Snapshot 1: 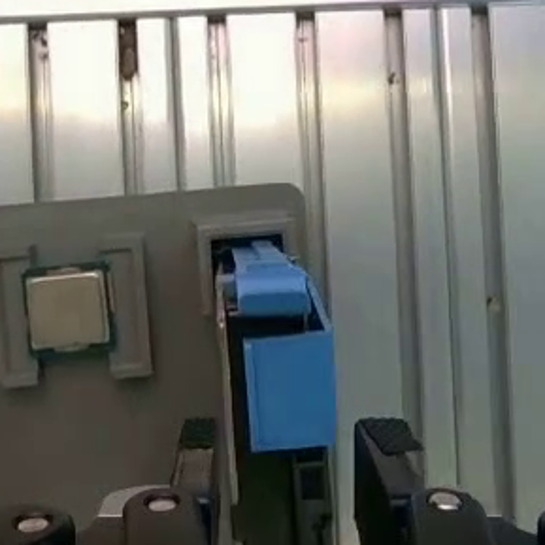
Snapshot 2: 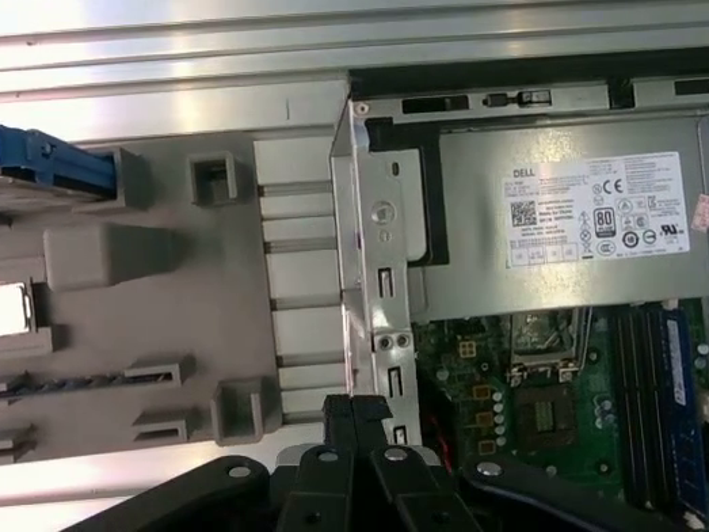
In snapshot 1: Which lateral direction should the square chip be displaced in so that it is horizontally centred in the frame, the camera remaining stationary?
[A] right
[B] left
[A]
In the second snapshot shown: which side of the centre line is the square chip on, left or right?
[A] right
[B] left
[A]
